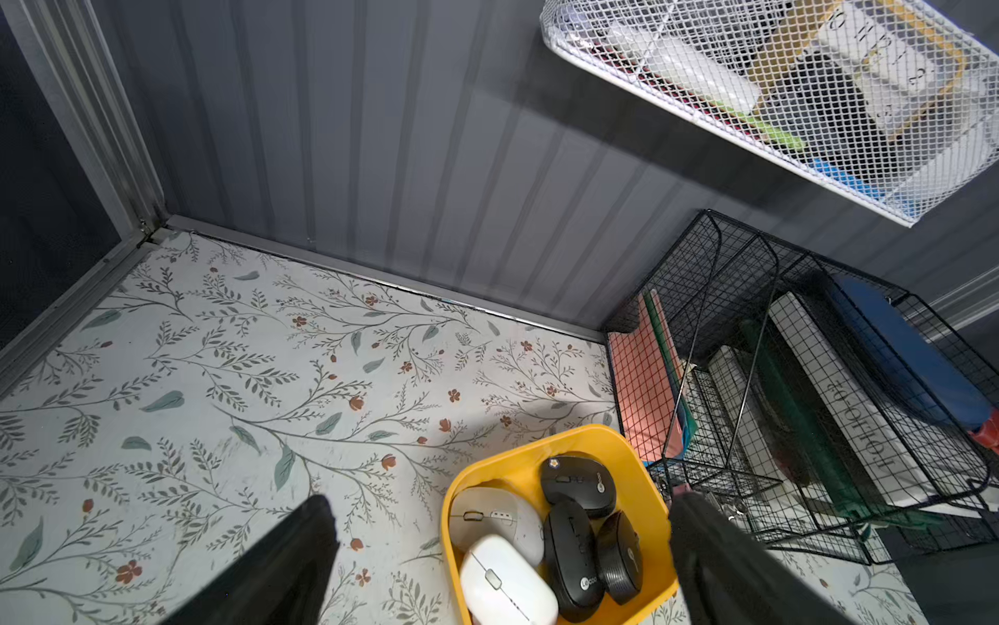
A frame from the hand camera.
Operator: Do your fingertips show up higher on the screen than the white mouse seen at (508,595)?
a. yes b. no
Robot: a. yes
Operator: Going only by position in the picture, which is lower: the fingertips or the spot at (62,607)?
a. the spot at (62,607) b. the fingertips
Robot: a. the spot at (62,607)
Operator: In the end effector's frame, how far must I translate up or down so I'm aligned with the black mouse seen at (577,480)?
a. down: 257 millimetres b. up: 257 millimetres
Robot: a. down: 257 millimetres
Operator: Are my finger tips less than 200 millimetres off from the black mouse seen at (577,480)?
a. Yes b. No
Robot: b. No
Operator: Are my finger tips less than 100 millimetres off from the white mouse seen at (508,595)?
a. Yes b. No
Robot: b. No
